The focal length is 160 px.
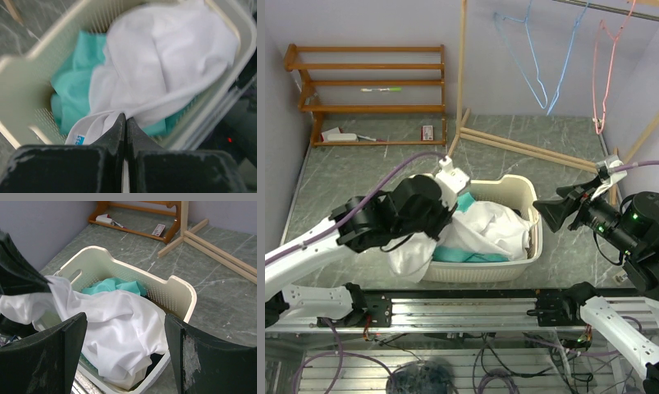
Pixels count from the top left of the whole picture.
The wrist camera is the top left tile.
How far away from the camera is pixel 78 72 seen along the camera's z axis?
29.7 cm

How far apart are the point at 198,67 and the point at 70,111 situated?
243 millimetres

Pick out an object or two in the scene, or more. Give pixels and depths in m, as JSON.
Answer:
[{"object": "white t-shirt", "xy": [168, 60], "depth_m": 0.237}, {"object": "basket", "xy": [24, 68], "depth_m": 0.256}]

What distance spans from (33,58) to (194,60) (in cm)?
25.5

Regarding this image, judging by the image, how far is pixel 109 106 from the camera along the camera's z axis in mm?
237

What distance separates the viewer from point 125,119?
0.410ft

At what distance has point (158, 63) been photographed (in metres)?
0.23

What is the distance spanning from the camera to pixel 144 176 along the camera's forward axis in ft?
0.10

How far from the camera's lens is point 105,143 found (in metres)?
0.08

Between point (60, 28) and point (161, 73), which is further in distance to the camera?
point (60, 28)

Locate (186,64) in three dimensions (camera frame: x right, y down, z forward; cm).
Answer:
(8.5, -4.8, 22.9)

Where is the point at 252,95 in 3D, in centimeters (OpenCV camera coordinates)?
(68.9, -1.4, 86.4)

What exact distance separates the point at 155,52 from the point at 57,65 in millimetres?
209

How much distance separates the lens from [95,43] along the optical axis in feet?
1.00

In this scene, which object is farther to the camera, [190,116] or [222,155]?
[190,116]

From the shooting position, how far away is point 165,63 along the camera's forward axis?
0.24 metres

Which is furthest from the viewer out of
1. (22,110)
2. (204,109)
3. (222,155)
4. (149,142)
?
(22,110)

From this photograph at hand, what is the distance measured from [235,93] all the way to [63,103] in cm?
43.4
